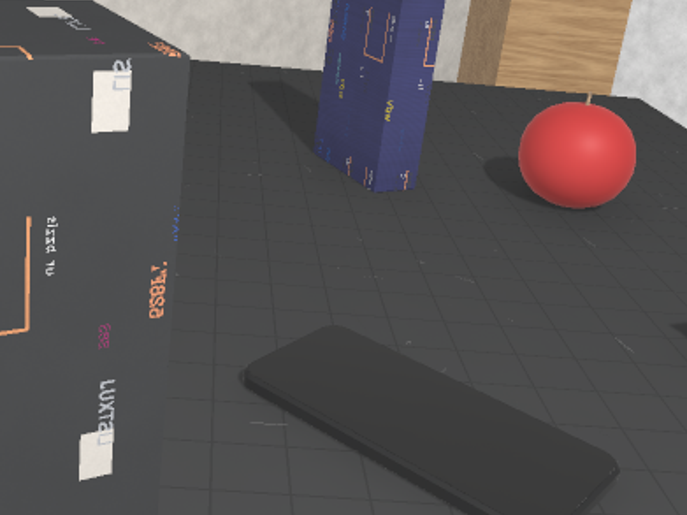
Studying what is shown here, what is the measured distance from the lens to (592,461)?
0.410 metres

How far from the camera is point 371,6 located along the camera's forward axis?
678 millimetres

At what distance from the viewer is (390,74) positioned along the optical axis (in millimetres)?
667

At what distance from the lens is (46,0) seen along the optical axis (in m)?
0.256

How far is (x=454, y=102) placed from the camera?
985 mm

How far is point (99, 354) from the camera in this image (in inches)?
9.28

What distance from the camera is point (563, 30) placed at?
1955 mm
